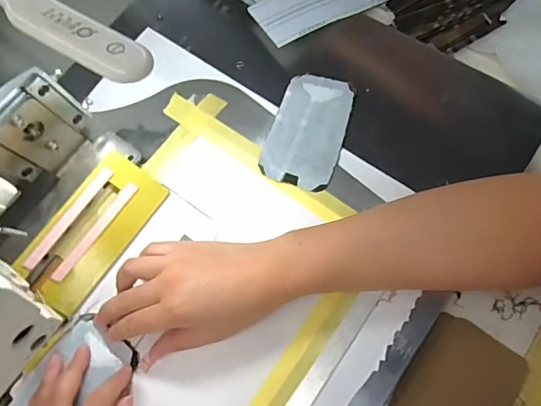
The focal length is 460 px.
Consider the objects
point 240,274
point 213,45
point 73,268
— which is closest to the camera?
point 240,274

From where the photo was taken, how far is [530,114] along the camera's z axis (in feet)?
1.34

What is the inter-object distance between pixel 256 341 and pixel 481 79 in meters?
0.32

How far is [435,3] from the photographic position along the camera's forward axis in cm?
45.4

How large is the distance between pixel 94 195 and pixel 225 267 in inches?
5.76

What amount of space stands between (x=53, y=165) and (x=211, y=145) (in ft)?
0.48

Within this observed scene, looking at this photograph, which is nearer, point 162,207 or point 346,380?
point 346,380

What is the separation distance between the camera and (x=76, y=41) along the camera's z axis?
0.25 meters

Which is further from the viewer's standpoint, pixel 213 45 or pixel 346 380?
pixel 213 45

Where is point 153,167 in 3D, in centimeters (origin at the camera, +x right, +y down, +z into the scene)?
(-11.5, -3.6, 45.4)

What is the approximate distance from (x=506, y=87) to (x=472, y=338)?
236mm

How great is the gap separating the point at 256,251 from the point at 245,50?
0.23 meters

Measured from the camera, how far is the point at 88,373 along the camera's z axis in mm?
402

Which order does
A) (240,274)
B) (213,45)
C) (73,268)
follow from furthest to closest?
(213,45) > (73,268) > (240,274)

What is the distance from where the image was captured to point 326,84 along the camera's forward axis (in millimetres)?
453

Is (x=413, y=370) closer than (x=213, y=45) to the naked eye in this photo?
Yes

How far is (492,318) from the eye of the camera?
38.9 centimetres

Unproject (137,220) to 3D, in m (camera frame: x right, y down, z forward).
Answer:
(-0.123, 0.016, 0.436)

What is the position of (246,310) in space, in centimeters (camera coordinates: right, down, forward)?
(-1.8, 8.3, 36.4)

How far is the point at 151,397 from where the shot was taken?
0.40m

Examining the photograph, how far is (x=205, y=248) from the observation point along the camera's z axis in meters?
0.39

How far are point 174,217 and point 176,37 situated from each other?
0.21 meters

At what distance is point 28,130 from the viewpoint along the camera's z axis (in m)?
0.39
